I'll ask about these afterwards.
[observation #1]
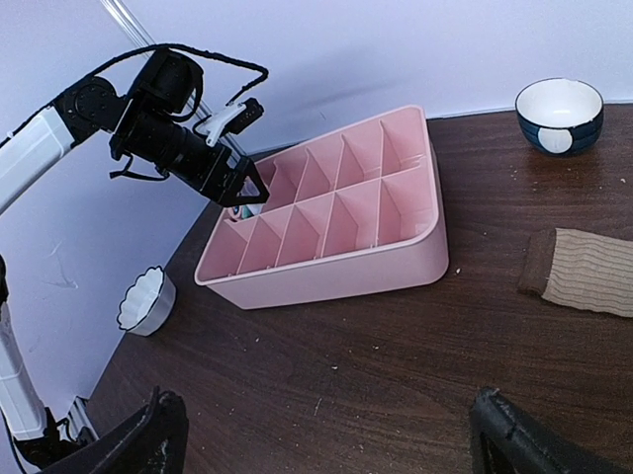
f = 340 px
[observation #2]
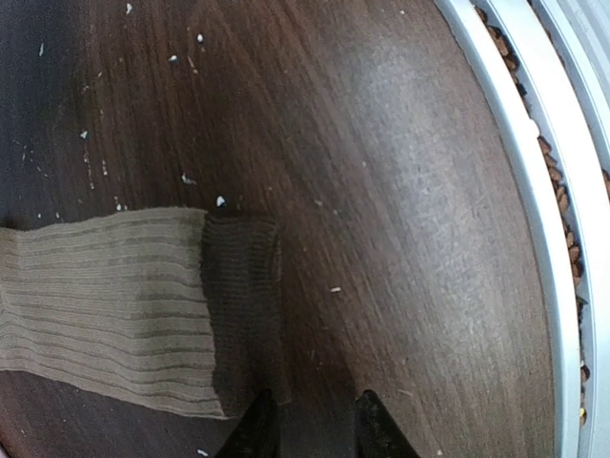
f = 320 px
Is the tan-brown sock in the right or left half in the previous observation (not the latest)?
right
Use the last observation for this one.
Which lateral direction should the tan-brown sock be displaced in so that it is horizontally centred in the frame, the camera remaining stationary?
right
